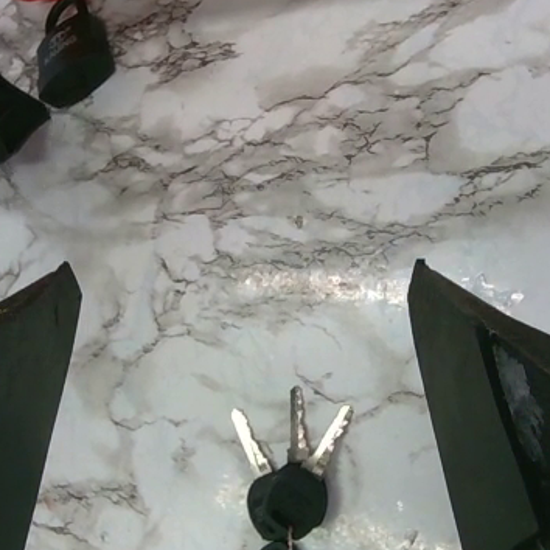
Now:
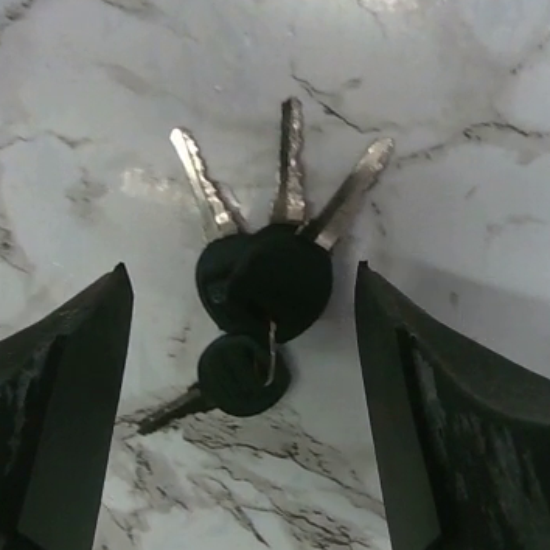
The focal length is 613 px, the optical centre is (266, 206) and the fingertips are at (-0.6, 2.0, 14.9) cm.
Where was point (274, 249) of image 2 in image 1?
[289, 477]
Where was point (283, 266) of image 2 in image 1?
[294, 488]
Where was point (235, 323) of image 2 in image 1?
[272, 534]
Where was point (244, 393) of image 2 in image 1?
out of view
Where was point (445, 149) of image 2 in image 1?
[380, 409]
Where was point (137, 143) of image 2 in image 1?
[213, 420]
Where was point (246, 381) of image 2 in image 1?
out of view
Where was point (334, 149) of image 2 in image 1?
[321, 414]
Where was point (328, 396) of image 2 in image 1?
out of view
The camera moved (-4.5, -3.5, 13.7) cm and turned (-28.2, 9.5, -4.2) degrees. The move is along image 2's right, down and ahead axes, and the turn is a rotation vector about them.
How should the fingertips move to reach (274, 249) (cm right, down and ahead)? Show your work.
Match in image 1: (289, 477)
Lens distortion: small
Corrected for the turn = (289, 477) rotated by (28.2, -9.5, 4.2) degrees = (180, 157)
Parallax in x = 180 - 274 = -94 px
Pixels from centre = 180 - 266 = -86 px
Depth = (focal length × move right - pixels from centre × move ahead) / parallax = (613 × (-4.5) - (-86) × 13.7) / (-94) = (-2758.5 - (-1178.2)) / (-94) = -1580.3 / (-94) = 16.8 cm
Right of the camera = (x - centre x) × depth / focal length = (274 - 266) × 16.8 / 613 = 0.2 cm
Down from the camera = (y - centre y) × depth / focal length = (249 - 206) × 16.8 / 613 = 1.2 cm
From the fingertips = (right, down, depth) - fingertips = (0.2, 1.2, 16.8) - (-0.6, 2.0, 14.9) = (0.8, -0.8, 1.9) cm
Between the fingers? no
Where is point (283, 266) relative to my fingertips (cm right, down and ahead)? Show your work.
Match in image 1: (294, 488)
Lens distortion: small
Corrected for the turn = (294, 488) rotated by (28.2, -9.5, 4.2) degrees = (184, 167)
Parallax in x = 184 - 283 = -99 px
Pixels from centre = 184 - 266 = -82 px
Depth = (focal length × move right - pixels from centre × move ahead) / parallax = (613 × (-4.5) - (-82) × 13.7) / (-99) = (-2758.5 - (-1123.4)) / (-99) = -1635.1 / (-99) = 16.5 cm
Right of the camera = (x - centre x) × depth / focal length = (283 - 266) × 16.5 / 613 = 0.5 cm
Down from the camera = (y - centre y) × depth / focal length = (266 - 206) × 16.5 / 613 = 1.6 cm
From the fingertips = (right, down, depth) - fingertips = (0.5, 1.6, 16.5) - (-0.6, 2.0, 14.9) = (1.1, -0.4, 1.6) cm
Between the fingers? maybe
